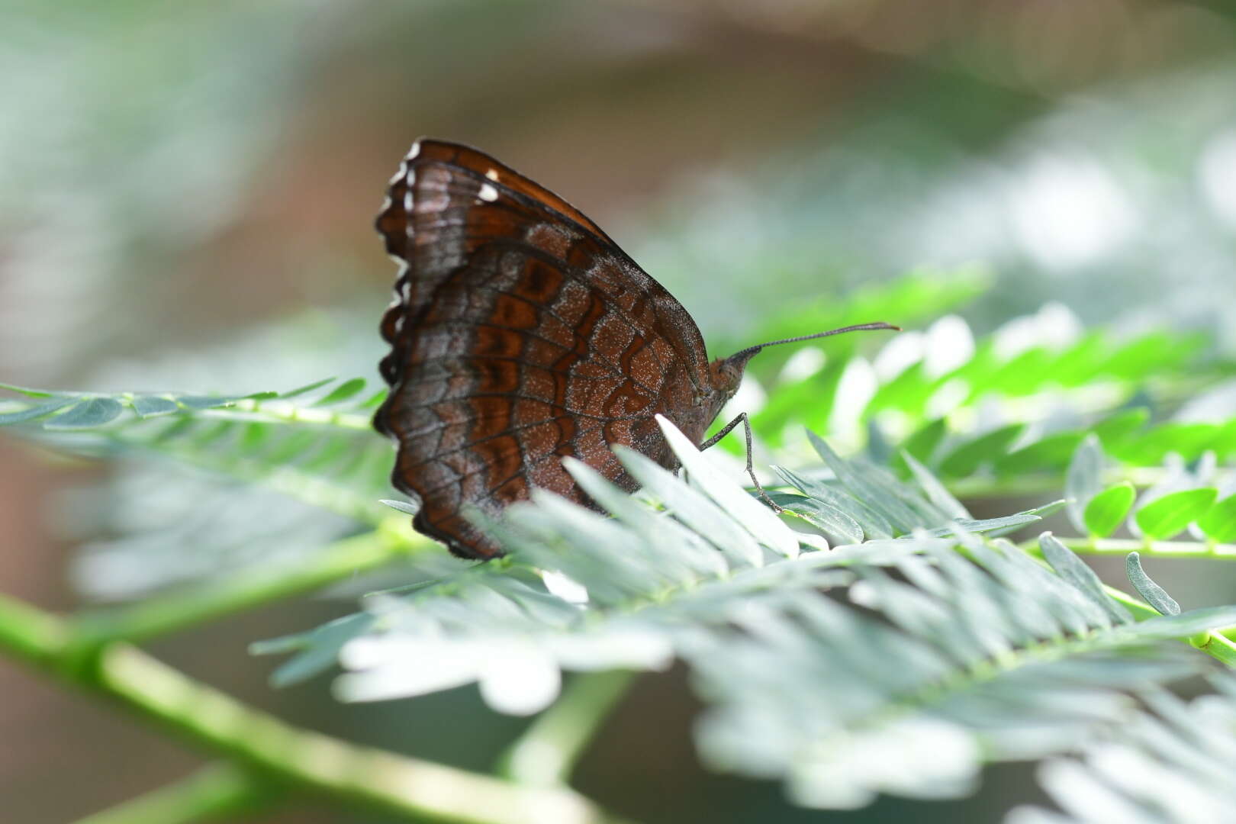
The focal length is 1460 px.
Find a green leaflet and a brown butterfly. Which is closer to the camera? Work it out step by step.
Green leaflet: at (1173, 512), depth ≈ 9.4 cm
Brown butterfly: at (526, 346), depth ≈ 11.5 cm
Comparison: 9.4 < 11.5
Closer to the camera: green leaflet
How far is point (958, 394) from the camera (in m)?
0.121
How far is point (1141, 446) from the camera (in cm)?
10.5
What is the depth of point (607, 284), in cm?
11.7
